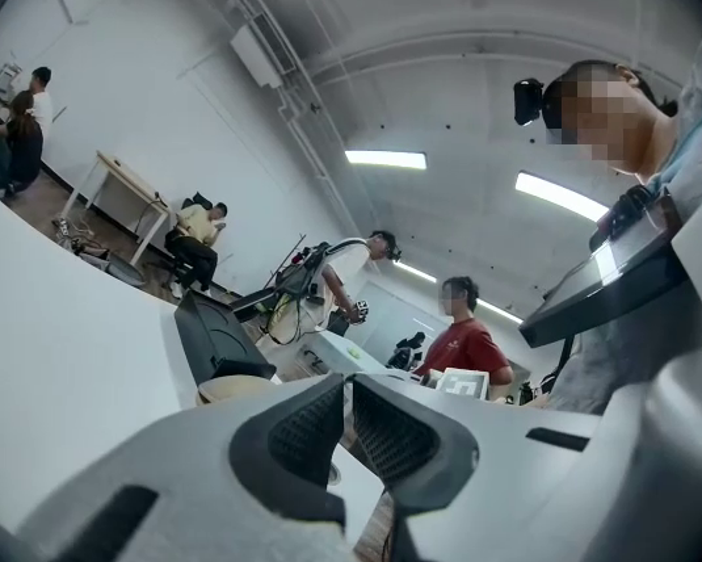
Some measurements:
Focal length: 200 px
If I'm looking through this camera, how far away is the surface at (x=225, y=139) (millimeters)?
Its depth is about 2201 millimeters.
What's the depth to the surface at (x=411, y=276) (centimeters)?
The camera is 583.5 centimeters from the surface at (x=411, y=276).
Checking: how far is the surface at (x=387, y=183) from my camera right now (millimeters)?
The surface at (x=387, y=183) sits about 3716 millimeters away.
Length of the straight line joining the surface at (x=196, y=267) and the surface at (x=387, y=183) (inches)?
About 140.7 inches, straight-line.
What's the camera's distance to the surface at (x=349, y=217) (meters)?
3.959 meters or so.
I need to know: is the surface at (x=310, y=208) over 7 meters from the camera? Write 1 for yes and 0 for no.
0
